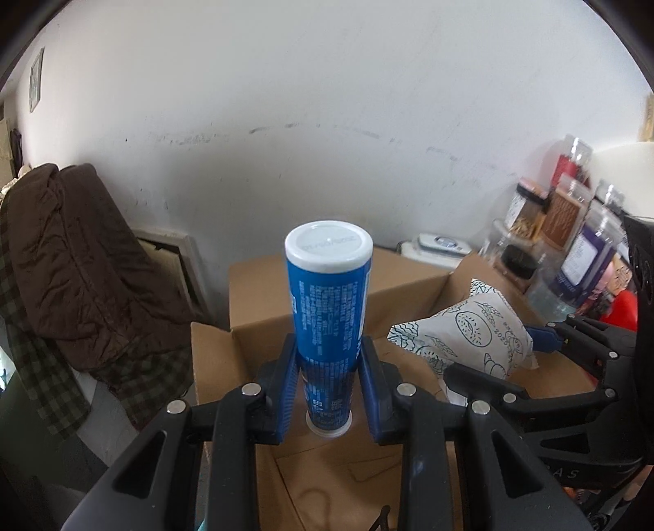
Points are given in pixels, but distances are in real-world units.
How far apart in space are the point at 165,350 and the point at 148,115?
578mm

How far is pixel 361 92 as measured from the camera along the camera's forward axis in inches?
12.08

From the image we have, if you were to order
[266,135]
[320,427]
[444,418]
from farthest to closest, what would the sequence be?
[266,135], [320,427], [444,418]

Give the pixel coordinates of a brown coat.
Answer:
(70, 262)

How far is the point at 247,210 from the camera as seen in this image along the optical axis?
0.504 metres

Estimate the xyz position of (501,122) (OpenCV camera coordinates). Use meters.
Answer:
(0.275, -0.241, 0.263)

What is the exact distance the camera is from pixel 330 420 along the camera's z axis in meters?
0.131

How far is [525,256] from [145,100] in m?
0.823

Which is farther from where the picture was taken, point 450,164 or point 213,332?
point 450,164

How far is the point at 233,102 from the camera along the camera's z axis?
1.167 ft

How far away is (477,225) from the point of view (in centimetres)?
38.7

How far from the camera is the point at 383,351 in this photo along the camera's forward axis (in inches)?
10.71

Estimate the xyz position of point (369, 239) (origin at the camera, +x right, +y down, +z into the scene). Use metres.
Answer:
(0.014, -0.012, 0.080)

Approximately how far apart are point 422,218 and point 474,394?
0.364m

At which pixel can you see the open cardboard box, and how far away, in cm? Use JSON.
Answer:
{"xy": [262, 339], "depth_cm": 19.9}

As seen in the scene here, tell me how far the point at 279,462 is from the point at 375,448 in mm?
88

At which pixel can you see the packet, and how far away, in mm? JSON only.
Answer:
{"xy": [466, 331], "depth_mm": 123}

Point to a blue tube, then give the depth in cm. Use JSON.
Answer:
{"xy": [327, 311], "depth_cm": 7.8}

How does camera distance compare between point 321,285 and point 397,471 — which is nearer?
point 321,285

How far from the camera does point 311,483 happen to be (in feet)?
0.528

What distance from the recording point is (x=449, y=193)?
0.370m
